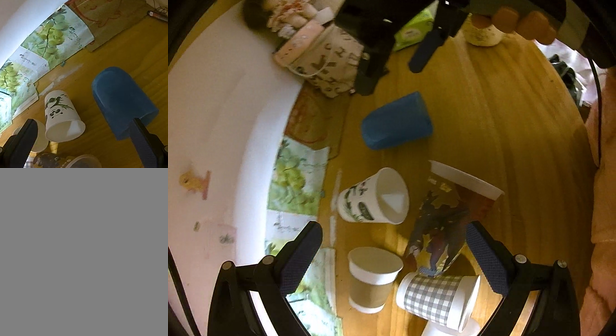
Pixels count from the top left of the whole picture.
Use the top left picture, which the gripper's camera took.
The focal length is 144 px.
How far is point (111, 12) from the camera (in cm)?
32.9
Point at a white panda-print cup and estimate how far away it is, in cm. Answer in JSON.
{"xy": [61, 115], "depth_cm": 22.8}
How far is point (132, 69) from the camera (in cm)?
25.1
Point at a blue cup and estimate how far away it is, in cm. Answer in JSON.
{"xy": [122, 102], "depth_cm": 18.0}
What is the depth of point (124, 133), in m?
0.176
